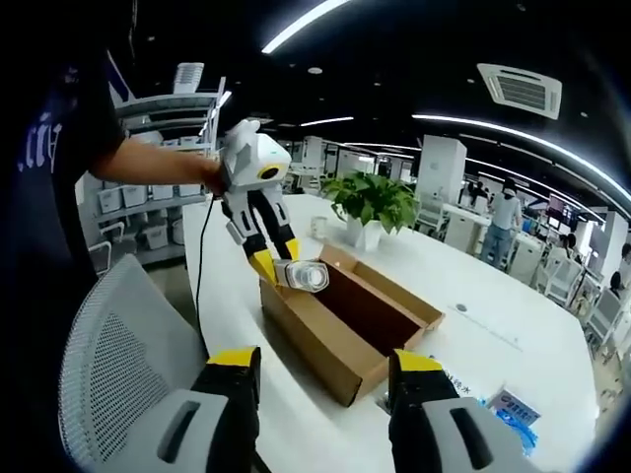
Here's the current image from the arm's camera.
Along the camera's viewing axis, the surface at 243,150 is 19.5cm out.
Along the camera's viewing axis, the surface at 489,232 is 216.3cm out.
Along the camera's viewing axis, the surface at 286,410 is 23.2cm out.
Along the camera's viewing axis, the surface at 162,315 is 23.4cm out.
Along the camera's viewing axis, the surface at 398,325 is 33.7cm out.
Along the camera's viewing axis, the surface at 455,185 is 443.7cm out.
